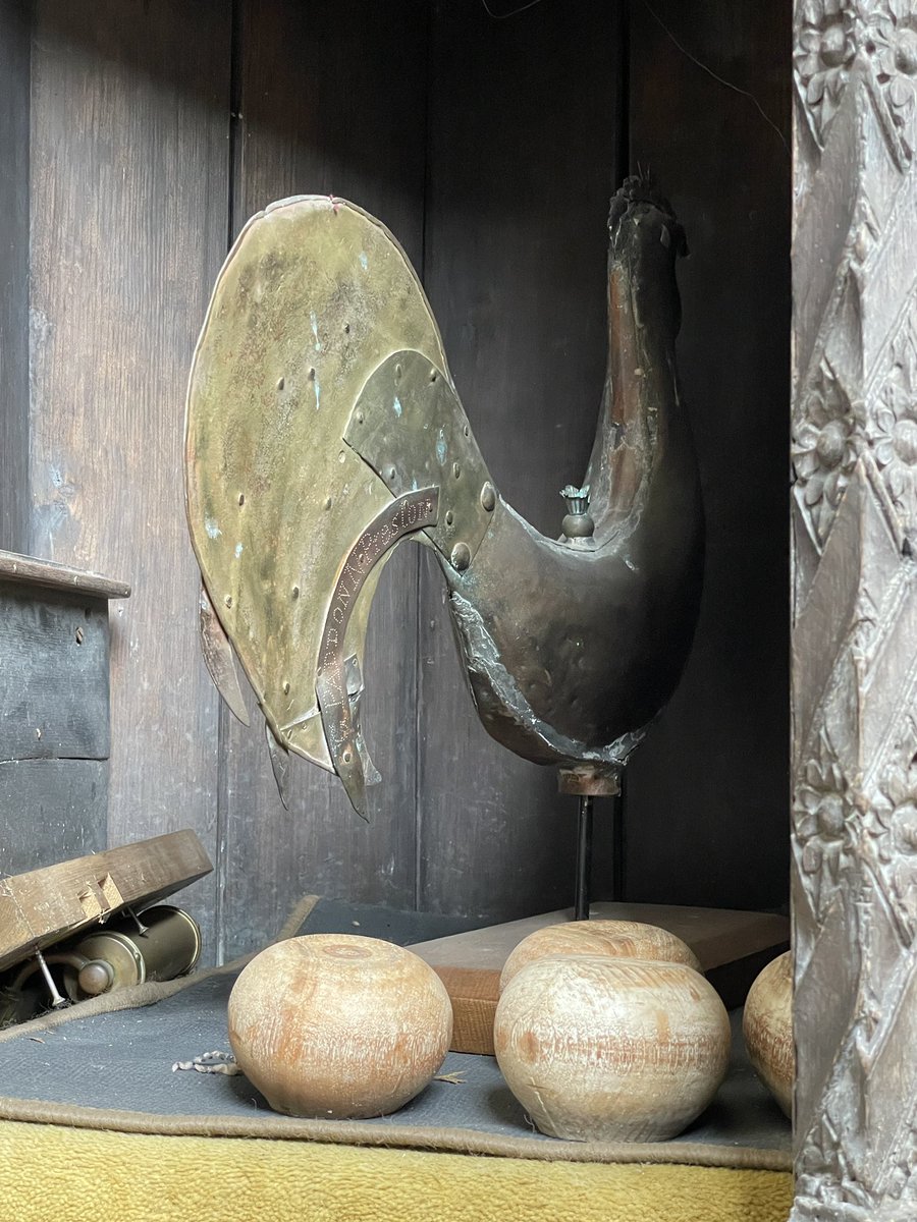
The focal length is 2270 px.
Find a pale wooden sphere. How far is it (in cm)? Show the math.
Pixel: (611, 1046)
Endpoints: (494, 1037), (726, 1056)
Size in the image = √((726 − 494)² + (1056 − 1037)²) = 233 px
Actual size ≈ 13.6 cm
Distance from the camera = focal length × actual size ÷ size in the image = 2270 × 13.6 ÷ 233 = 132.5 cm
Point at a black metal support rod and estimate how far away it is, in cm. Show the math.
Pixel: (583, 861)
Endpoints: (581, 919), (586, 794)
Size in the image = √((586 − 581)² + (919 − 794)²) = 125 px
Actual size ≈ 9.7 cm
Distance from the camera = focal length × actual size ÷ size in the image = 2270 × 9.7 ÷ 125 = 176.2 cm
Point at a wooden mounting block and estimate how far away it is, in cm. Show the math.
Pixel: (693, 925)
Endpoints: (440, 977), (789, 929)
Size in the image = √((789 − 440)² + (977 − 929)²) = 352 px
Actual size ≈ 26.0 cm
Distance from the camera = focal length × actual size ÷ size in the image = 2270 × 26.0 ÷ 352 = 167.7 cm
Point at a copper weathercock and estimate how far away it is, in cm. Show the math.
Pixel: (411, 466)
Endpoints: (206, 320), (670, 691)
Size in the image = √((670 − 206)² + (691 − 320)²) = 594 px
Actual size ≈ 39.9 cm
Distance from the camera = focal length × actual size ÷ size in the image = 2270 × 39.9 ÷ 594 = 152.5 cm
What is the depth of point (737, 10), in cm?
195.9
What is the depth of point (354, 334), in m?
1.498
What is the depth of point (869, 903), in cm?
118.7
